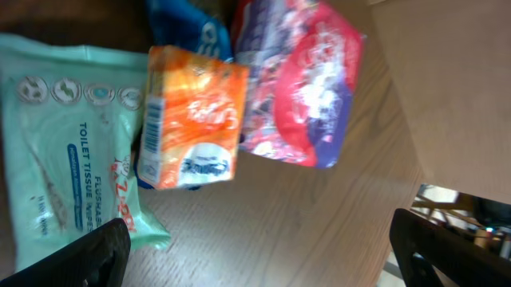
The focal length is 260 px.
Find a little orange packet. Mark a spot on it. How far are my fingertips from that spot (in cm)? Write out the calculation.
Where the fingertips would meet: at (252, 237), depth ~ 9.5 cm
Little orange packet: at (196, 84), depth ~ 13.5 cm
Forward = object depth - fingertip depth = 13.5 - 9.5 = 4.0 cm
Right of the fingertips ~ -3.0 cm
Down from the fingertips ~ -6.5 cm
Distance = sqrt(forward**2 + right**2 + down**2) = sqrt(4.0**2 + (-3.0)**2 + (-6.5)**2) = 8.2 cm
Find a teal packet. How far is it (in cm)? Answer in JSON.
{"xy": [72, 88], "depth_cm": 13.1}
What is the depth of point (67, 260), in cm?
6.7
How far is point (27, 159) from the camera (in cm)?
13.2
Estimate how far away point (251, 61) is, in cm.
17.4
